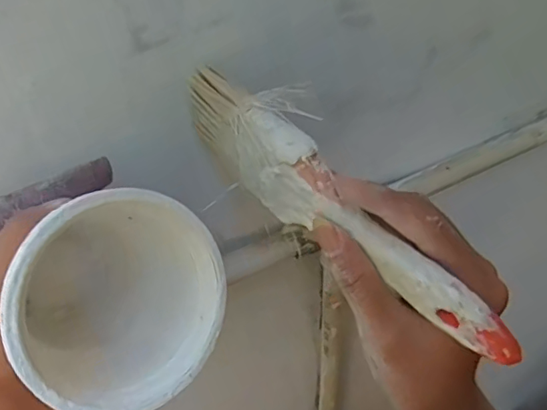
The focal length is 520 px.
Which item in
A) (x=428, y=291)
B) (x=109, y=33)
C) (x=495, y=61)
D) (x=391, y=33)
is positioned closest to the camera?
(x=428, y=291)

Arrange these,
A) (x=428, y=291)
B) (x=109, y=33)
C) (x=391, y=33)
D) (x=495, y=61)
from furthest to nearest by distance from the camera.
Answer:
1. (x=495, y=61)
2. (x=391, y=33)
3. (x=109, y=33)
4. (x=428, y=291)

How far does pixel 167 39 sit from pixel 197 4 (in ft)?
0.082

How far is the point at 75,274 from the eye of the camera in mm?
302

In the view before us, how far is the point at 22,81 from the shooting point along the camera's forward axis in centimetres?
25.7

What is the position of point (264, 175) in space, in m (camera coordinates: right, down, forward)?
(-0.005, -0.016, 0.280)

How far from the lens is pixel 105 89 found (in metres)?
0.282

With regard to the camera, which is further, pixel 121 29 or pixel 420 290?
pixel 121 29

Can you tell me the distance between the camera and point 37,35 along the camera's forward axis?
249 millimetres

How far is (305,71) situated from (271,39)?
0.106 feet

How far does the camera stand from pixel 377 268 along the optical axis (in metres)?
0.251

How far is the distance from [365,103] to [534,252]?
0.955 m

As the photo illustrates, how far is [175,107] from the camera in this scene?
0.307 m

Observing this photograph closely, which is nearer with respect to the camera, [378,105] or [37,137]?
[37,137]

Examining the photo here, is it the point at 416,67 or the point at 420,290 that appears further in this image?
the point at 416,67

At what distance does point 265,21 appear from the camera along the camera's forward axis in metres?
0.301

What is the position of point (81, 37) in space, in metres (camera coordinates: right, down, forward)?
(-0.099, -0.086, 0.261)

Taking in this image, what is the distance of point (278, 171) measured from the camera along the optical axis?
0.871ft

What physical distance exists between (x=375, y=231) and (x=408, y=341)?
0.056 m

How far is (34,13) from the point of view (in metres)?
0.243

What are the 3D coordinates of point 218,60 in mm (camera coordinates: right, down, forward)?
(-33, -85, 300)

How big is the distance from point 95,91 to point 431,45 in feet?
0.802

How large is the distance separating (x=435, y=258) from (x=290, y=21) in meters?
0.164
